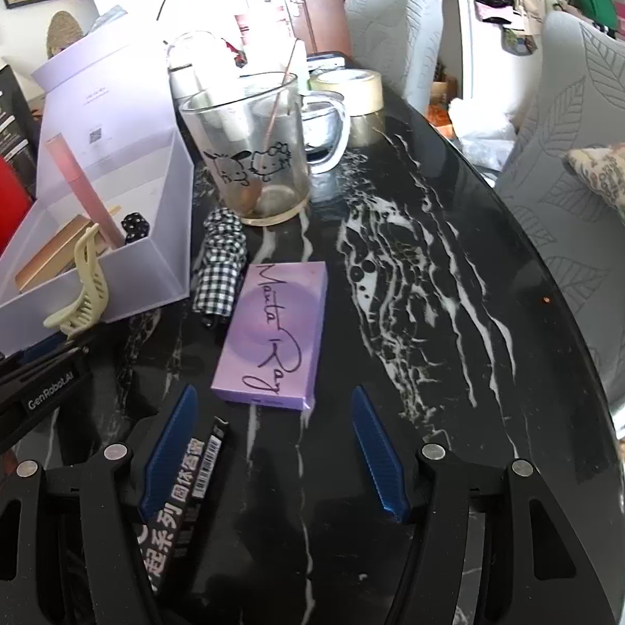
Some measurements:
Operator: How much is the width of the purple box at 268,361? I need it in cm. Tell me briefly.
Robot: 5 centimeters
Operator: depth check: the tape roll at 361,88 vs the purple box at 268,361, which is farther
Tell me briefly.
Robot: I think the tape roll.
